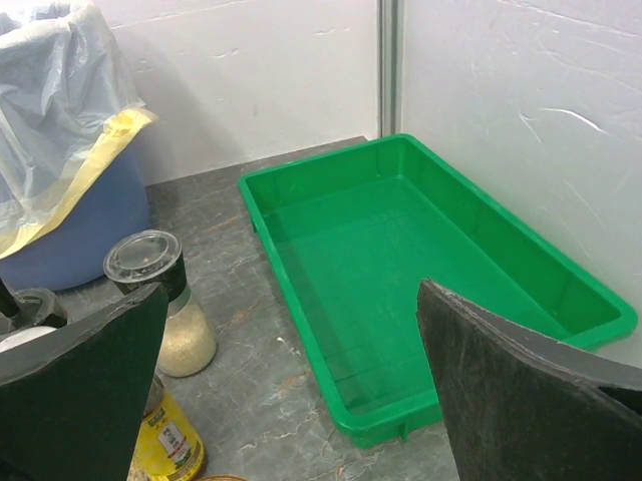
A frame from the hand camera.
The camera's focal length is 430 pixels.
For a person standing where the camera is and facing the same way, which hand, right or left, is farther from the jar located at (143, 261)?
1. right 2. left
1.
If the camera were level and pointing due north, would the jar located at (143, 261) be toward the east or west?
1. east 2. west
2.
